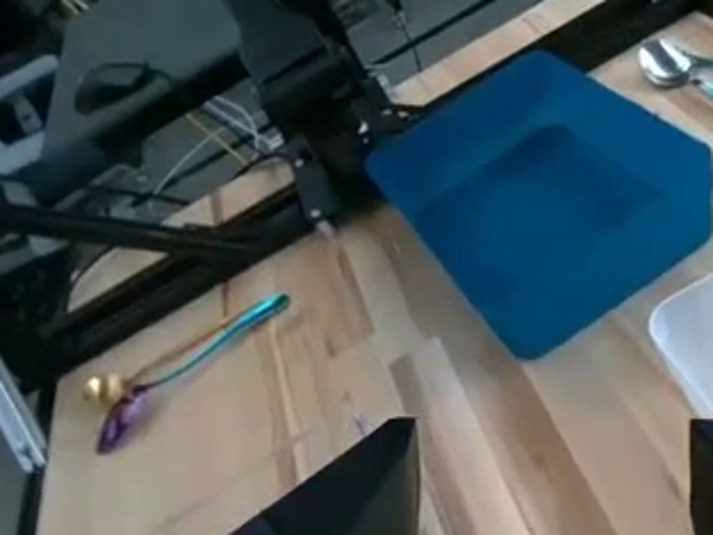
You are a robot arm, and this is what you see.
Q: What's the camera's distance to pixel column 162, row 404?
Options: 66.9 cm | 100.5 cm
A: 66.9 cm
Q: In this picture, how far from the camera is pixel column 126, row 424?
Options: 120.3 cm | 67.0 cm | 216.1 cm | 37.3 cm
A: 67.0 cm
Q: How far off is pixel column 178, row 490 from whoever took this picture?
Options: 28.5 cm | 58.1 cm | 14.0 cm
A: 58.1 cm
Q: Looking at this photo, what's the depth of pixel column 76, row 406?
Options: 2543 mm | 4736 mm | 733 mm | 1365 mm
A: 733 mm
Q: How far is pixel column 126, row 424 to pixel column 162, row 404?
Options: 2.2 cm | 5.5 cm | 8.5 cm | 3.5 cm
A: 3.5 cm
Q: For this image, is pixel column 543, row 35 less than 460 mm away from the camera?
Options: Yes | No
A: No
